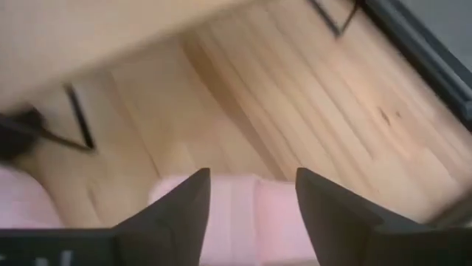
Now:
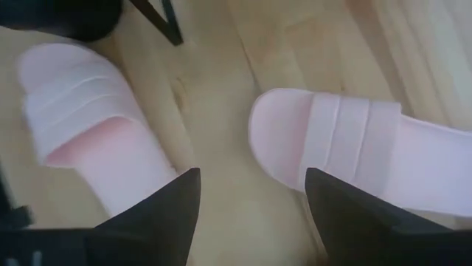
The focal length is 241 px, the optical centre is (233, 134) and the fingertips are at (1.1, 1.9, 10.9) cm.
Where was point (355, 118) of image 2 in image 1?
[223, 192]
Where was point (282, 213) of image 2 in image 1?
out of view
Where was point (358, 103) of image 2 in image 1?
[224, 179]
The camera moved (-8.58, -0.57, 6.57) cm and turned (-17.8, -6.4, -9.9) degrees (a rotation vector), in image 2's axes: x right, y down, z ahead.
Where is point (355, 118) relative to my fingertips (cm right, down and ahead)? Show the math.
Match in image 1: (223, 192)
Lens distortion: small
Without the rotation = (223, 192) rotated by (17.8, 6.4, 9.9) degrees = (247, 116)
Parallax in x = 247 - 355 = -108 px
Pixels from centre = 247 - 233 = 14 px
Depth = (focal length * move right - pixels from centre * move ahead) / parallax = (241 * (-8.58) - 14 * 6.57) / (-108) = (-2067.78 - 91.98) / (-108) = -2159.76 / (-108) = 20.0 cm
Right of the camera = (x - centre x) * depth / focal length = (355 - 233) * 20.0 / 241 = 10.1 cm
Down from the camera = (y - centre y) * depth / focal length = (118 - 134) * 20.0 / 241 = -1.3 cm
From the fingertips = (right, down, depth) - fingertips = (10.1, -1.3, 20.0) - (1.1, 1.9, 10.9) = (9.0, -3.2, 9.1) cm
Between the fingers? no
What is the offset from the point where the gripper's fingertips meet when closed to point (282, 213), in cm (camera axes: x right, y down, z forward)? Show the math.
Match in image 1: out of view, so can't triangulate
Estimated depth: about 25.4 cm
Right of the camera = (x - centre x) * depth / focal length = (282 - 233) * 25.4 / 241 = 5.2 cm
Down from the camera = (y - centre y) * depth / focal length = (213 - 134) * 25.4 / 241 = 8.3 cm
From the fingertips = (right, down, depth) - fingertips = (5.2, 8.3, 25.4) - (1.1, 1.9, 10.9) = (4.1, 6.4, 14.5) cm
Between the fingers? no
